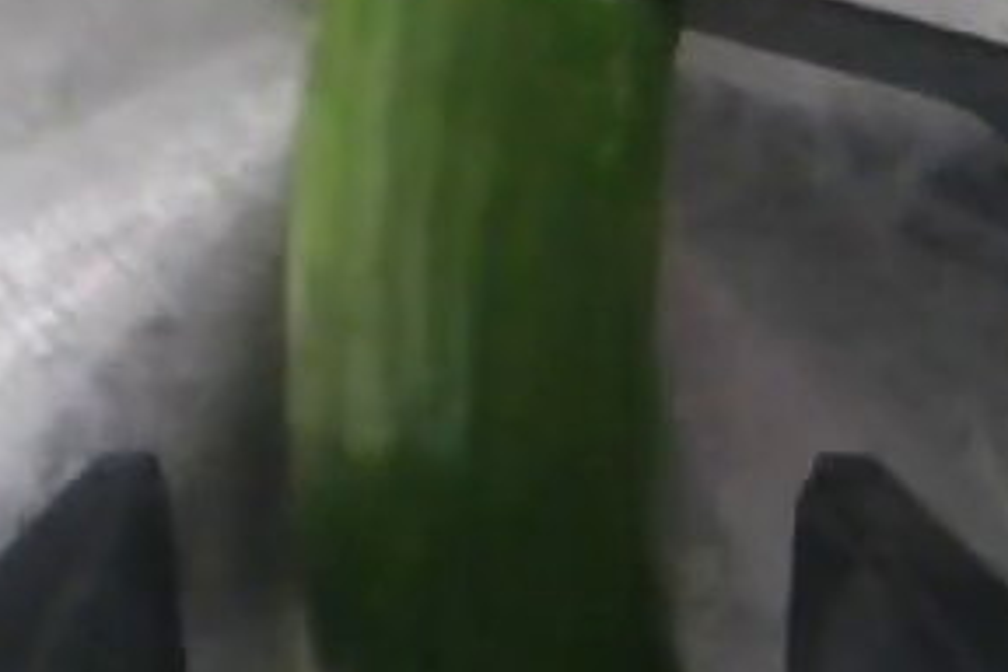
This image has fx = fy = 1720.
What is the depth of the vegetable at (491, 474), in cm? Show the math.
Real span ≈ 2.4 cm
Opposite edges: (292, 482), (659, 468)
Span in pixels = √((659 - 292)² + (482 - 468)²) = 367 px
Depth = focal length × real span / span in pixels = 1720 × 2.4 / 367 = 11.2 cm
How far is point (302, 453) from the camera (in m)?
0.11
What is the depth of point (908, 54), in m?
0.14
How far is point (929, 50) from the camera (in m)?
0.14
